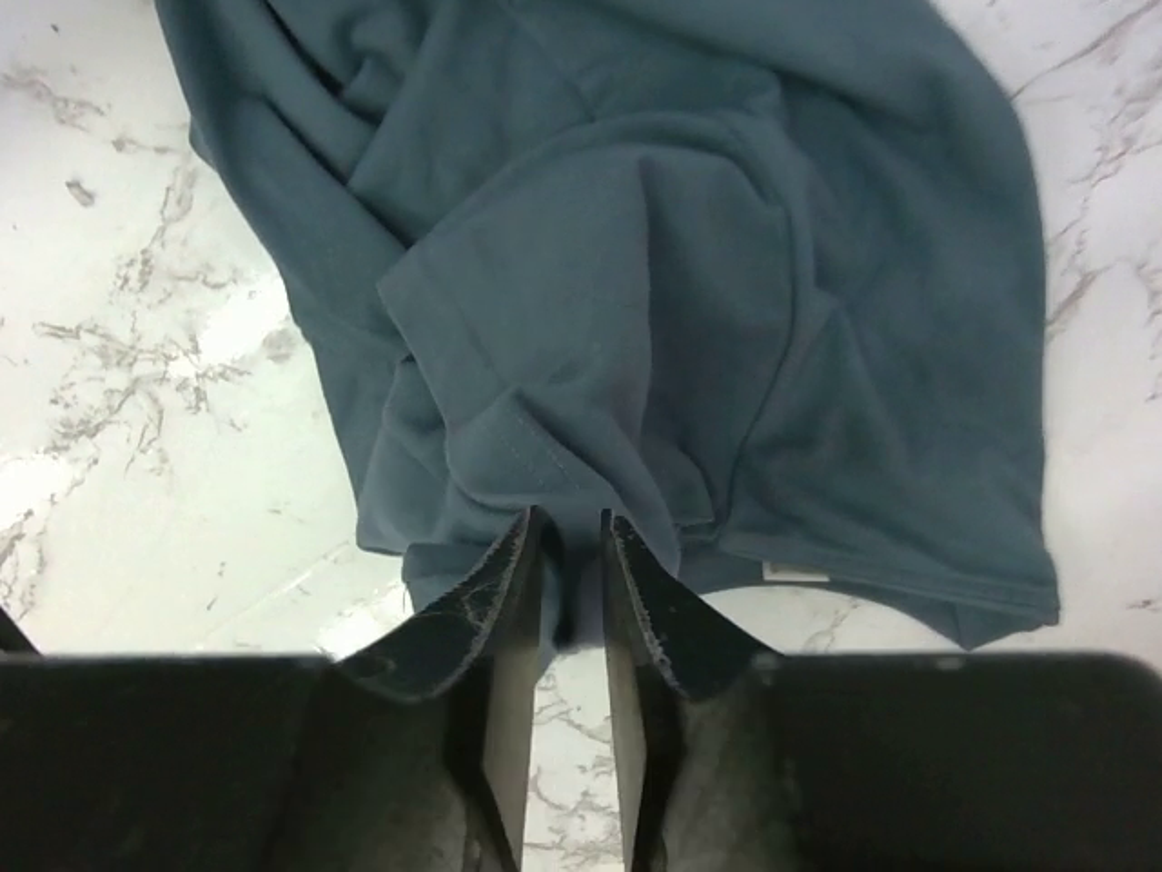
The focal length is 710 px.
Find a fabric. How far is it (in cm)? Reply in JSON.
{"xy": [687, 267], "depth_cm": 22.3}
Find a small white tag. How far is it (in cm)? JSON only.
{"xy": [772, 573], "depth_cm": 28.3}
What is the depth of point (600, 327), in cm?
19.7
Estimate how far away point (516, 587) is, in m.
0.105
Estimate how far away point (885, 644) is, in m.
0.293
